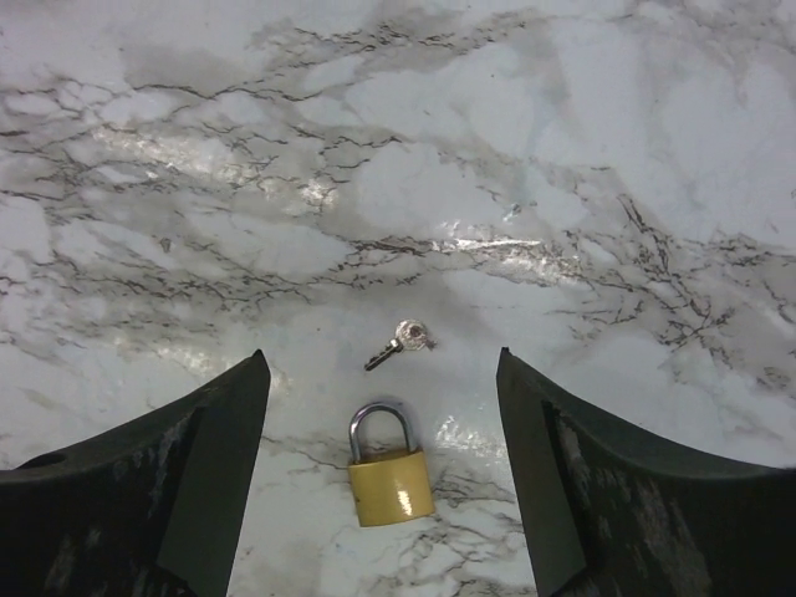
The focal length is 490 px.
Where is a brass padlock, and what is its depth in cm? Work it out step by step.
Pixel: (388, 479)
Endpoints: (376, 402), (397, 523)
Apparent span = sqrt((397 - 376)**2 + (523 - 402)**2) = 123 px
Real span ~ 5.6 cm
Distance from the camera = focal length * real span / apparent span = 490 * 5.6 / 123 = 22.3 cm
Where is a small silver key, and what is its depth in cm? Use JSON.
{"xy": [399, 340], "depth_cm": 23.2}
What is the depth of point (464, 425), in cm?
23.7
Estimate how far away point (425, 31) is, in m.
0.218
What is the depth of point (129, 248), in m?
0.228
